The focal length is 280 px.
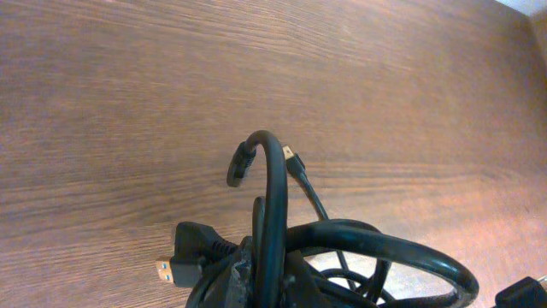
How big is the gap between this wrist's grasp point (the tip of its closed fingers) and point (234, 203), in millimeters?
156

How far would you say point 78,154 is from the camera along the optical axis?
0.664 feet

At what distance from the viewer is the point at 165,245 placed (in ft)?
0.701

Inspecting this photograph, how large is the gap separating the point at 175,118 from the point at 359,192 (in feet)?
0.696

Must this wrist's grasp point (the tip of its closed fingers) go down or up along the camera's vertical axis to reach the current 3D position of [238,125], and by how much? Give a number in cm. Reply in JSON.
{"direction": "up", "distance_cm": 6.2}

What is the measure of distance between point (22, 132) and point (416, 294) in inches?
15.91

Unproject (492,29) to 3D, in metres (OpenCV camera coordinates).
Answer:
(0.496, -0.285, 0.625)

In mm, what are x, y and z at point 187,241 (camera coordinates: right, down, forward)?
(-45, 44, 142)

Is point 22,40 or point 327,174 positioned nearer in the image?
point 22,40

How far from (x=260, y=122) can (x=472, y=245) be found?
1.160 feet

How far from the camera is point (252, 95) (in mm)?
284

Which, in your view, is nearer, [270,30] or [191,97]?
[191,97]

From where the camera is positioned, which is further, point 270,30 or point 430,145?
point 430,145

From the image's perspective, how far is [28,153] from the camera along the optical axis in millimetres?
189

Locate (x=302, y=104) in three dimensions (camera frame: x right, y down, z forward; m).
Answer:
(0.031, -0.056, 0.311)

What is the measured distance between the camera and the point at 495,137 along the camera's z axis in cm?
50.3

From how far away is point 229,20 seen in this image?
29.5 centimetres

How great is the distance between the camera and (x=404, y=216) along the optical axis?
34.2 cm

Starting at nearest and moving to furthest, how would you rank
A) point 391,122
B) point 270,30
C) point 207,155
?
point 207,155 < point 270,30 < point 391,122

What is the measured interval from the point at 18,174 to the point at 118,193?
6.1 cm

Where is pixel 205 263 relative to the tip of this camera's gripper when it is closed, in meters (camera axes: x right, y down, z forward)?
(-0.031, 0.017, 0.034)

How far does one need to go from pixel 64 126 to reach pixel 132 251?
10.5 cm

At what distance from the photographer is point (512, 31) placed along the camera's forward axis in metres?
0.680

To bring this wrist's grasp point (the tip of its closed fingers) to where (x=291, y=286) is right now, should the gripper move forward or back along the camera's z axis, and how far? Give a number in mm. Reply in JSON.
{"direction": "back", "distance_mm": 28}

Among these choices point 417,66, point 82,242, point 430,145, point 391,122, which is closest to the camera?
point 82,242

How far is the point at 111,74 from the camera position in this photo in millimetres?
227

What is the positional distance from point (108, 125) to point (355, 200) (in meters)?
0.253
